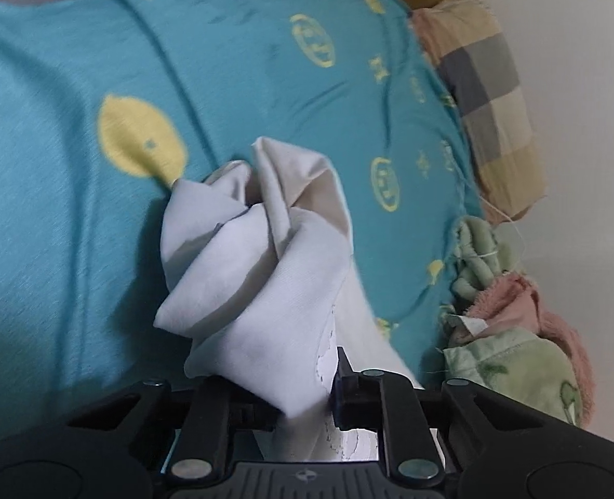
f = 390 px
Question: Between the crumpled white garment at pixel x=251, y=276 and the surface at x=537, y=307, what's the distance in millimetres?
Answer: Around 732 mm, point to point.

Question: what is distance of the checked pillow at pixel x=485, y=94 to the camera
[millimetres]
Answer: Approximately 909 mm.

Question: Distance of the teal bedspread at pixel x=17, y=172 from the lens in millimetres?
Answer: It's about 137 mm away.

